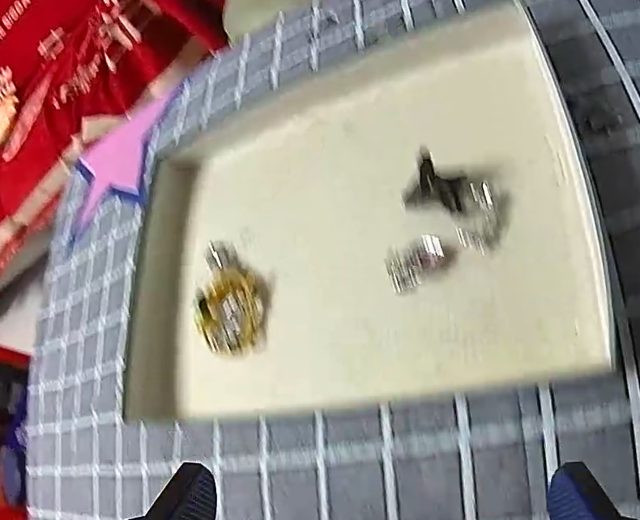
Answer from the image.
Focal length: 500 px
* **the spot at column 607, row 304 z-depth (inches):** 6.3
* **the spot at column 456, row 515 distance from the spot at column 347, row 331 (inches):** 4.2
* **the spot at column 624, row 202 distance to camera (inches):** 7.8
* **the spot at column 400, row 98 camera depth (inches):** 11.6
